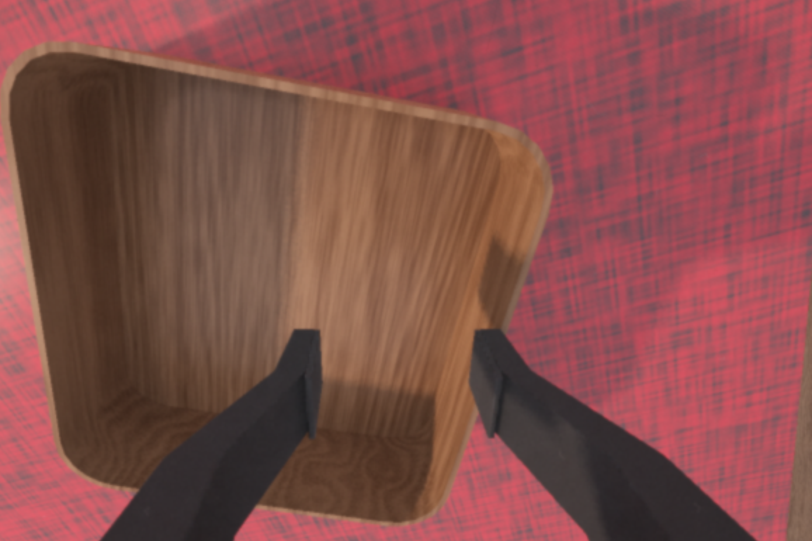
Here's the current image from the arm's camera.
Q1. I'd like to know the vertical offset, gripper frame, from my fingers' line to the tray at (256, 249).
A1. up 1.8 cm

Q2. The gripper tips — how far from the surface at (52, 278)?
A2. 11.2 cm

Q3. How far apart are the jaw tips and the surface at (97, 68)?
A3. 12.8 cm

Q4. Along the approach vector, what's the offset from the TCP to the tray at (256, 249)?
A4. 5.0 cm

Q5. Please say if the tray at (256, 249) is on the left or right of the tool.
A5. left

